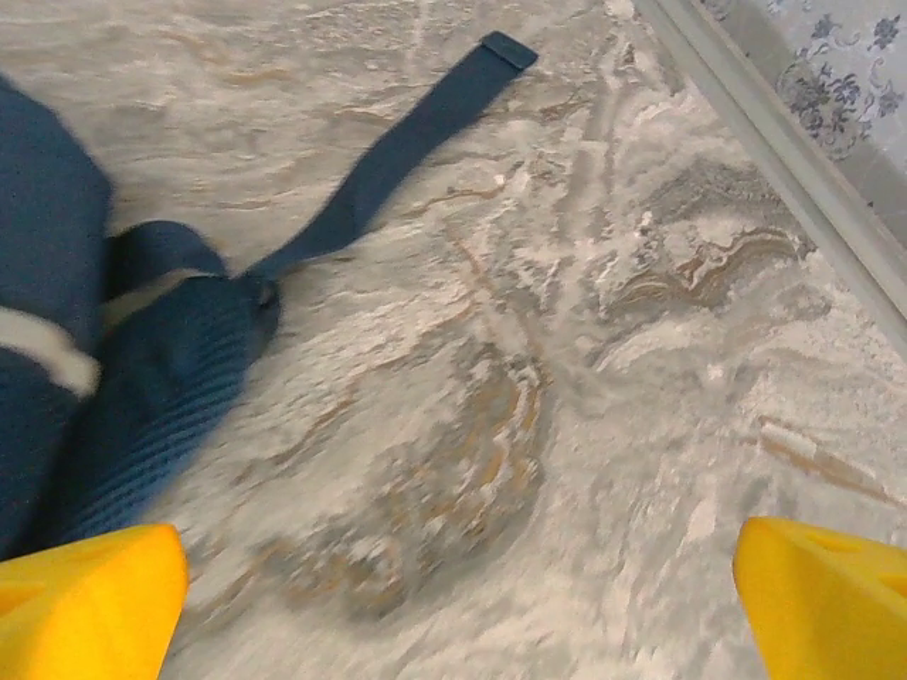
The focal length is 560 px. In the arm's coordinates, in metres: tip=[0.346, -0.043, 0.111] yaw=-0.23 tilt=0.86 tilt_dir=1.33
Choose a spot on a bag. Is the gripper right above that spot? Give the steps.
Bag: pixel (190, 326)
Where the gripper would land: (460, 568)
Error right in the picture: about -0.086 m
Error up in the picture: about 0.072 m
Picture right, in the arm's axes = (cos(yaw), sin(yaw)) = (cos(-0.23), sin(-0.23)) = (0.974, -0.228)
Picture up, in the arm's axes = (-sin(yaw), cos(yaw)) = (0.228, 0.974)
Move = error right * picture right + error up * picture up = -0.086 * (0.974, -0.228) + 0.072 * (0.228, 0.974) = (-0.067, 0.090) m
Target = tip + move = (0.346, -0.043) + (-0.067, 0.090) = (0.279, 0.047) m
Distance to move = sqrt((-0.067)^2 + 0.090^2) = 0.112 m
Lined up (within 0.02 m)? 0.112 >= 0.02, so no
